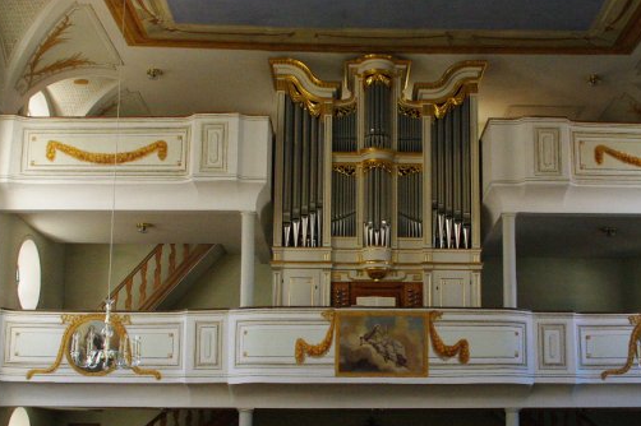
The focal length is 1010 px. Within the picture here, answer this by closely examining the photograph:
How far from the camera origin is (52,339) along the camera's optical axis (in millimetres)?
15938

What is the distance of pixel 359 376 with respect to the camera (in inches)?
600

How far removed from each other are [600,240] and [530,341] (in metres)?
4.56

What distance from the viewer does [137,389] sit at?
1605 cm

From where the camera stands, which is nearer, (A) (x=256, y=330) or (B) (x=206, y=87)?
(A) (x=256, y=330)

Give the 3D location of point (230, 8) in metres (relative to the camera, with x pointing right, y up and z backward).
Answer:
(-1.46, 3.34, -16.98)

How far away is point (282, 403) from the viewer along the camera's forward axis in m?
15.8

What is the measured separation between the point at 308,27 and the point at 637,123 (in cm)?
638

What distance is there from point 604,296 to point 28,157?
1196cm

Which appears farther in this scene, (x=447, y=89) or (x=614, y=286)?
(x=614, y=286)

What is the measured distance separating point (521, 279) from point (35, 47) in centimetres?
1074

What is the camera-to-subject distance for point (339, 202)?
17415mm

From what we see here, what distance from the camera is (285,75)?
705 inches

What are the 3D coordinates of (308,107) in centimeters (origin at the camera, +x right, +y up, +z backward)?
(-20, 182, -1782)

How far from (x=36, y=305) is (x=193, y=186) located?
4.80 metres

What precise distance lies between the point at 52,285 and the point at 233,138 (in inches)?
233

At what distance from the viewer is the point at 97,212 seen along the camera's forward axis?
16882mm

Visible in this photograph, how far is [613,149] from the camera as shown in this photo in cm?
1661

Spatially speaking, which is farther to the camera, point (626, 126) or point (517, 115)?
point (517, 115)

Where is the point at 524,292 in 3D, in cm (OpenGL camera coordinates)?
(434, -170, -2129)

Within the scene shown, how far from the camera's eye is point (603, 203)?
16.6 meters
